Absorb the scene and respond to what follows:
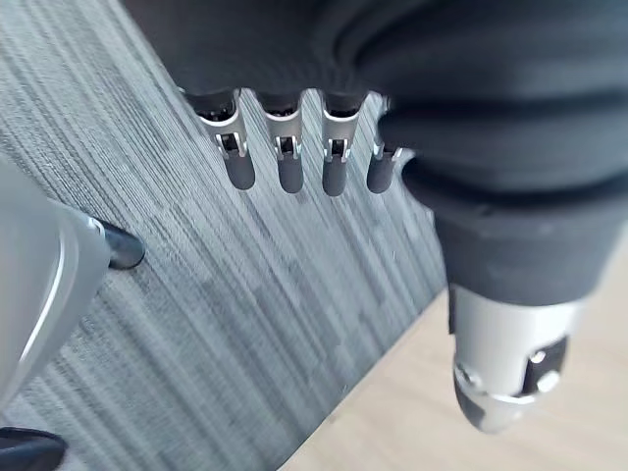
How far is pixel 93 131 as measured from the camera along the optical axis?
50.7 cm

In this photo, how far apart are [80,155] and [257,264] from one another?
1.173ft

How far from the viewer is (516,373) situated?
2.59 inches

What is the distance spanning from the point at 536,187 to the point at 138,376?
649mm

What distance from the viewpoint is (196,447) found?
571 millimetres

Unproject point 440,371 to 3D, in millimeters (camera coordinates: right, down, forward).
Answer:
(266, 289, 675)

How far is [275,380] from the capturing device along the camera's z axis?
659 mm

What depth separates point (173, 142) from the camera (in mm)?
569

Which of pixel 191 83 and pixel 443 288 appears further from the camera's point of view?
pixel 443 288

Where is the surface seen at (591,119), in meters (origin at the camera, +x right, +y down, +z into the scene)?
(0.034, -0.016, 0.037)

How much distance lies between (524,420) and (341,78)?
651mm

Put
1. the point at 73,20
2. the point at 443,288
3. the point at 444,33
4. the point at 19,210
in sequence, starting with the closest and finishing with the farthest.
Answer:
the point at 444,33 → the point at 19,210 → the point at 73,20 → the point at 443,288

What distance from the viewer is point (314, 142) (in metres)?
0.734

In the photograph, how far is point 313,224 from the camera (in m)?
0.723

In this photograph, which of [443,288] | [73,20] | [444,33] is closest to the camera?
[444,33]

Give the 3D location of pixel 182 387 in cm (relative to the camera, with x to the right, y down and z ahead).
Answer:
(-26.6, 27.0, 56.3)

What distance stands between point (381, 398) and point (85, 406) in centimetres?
56.8

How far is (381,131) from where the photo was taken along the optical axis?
0.063 m

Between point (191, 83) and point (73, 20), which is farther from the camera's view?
point (73, 20)

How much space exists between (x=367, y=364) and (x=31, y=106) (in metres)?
0.856

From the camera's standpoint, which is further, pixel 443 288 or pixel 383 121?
pixel 443 288

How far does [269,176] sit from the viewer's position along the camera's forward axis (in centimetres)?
66.9

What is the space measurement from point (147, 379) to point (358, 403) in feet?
1.491
